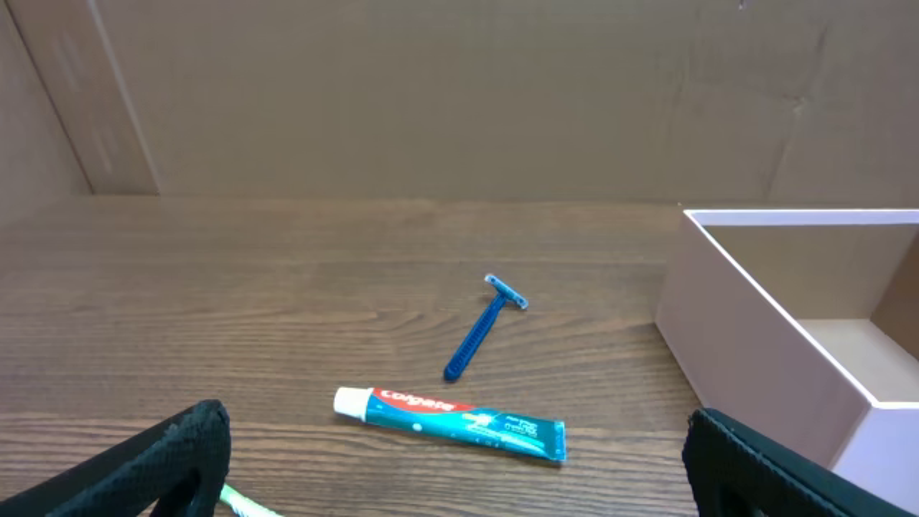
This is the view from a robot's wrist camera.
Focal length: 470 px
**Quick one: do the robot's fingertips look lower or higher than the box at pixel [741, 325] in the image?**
lower

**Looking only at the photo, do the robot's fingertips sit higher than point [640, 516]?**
yes

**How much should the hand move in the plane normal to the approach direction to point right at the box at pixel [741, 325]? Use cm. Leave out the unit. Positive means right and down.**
(16.1, 7.8)

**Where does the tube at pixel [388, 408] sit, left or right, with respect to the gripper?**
left

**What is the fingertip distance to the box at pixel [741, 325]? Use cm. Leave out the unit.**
23.5

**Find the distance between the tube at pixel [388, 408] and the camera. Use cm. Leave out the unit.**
28.6

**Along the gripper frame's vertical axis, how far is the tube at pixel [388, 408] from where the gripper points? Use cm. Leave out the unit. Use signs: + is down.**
13.6

